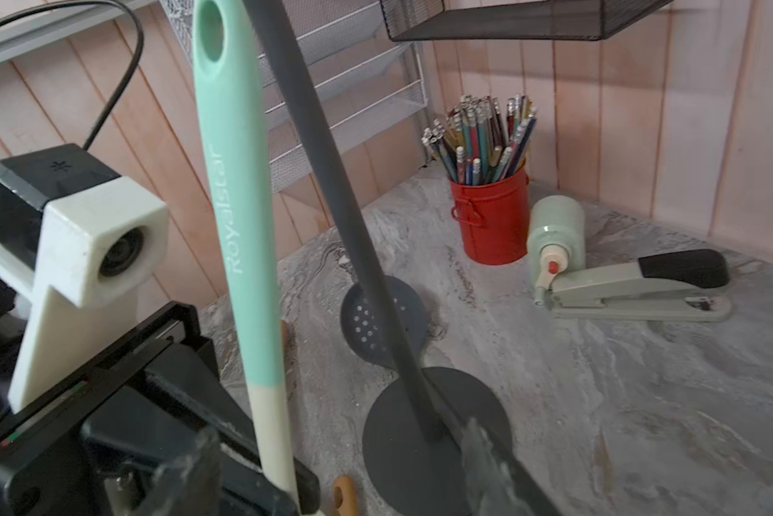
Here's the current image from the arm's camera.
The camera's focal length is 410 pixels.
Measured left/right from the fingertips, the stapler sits 293 millimeters right.
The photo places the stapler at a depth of 394 millimeters.
